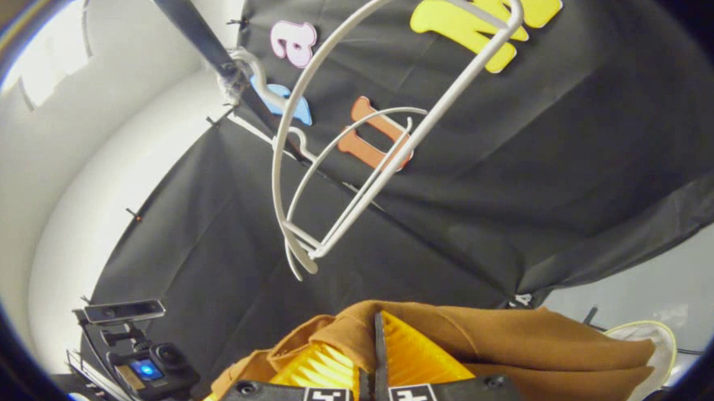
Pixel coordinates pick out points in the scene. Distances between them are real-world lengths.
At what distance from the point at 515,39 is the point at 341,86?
21.61 inches

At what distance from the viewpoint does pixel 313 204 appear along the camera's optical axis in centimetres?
107.1

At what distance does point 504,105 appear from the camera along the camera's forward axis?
56.8 cm

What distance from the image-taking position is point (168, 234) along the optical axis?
40.61 inches

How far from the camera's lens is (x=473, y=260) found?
947mm

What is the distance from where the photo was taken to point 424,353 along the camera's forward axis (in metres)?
0.09

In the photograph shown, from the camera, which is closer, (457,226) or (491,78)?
(491,78)

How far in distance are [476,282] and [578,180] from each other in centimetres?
63.2

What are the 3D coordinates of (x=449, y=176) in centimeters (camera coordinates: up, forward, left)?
(8.9, 79.0, -29.4)

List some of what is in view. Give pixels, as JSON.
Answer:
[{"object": "garment", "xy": [542, 355]}]

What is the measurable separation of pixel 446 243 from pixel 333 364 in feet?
3.09

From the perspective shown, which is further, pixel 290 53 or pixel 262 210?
pixel 262 210

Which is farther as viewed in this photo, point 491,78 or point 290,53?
point 290,53

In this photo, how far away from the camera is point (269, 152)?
1.08 m

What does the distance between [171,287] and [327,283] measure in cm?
80.8

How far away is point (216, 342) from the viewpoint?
3.364 ft

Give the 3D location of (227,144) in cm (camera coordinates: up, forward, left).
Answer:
(32.8, 118.3, 66.2)

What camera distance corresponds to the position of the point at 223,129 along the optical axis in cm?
115.5
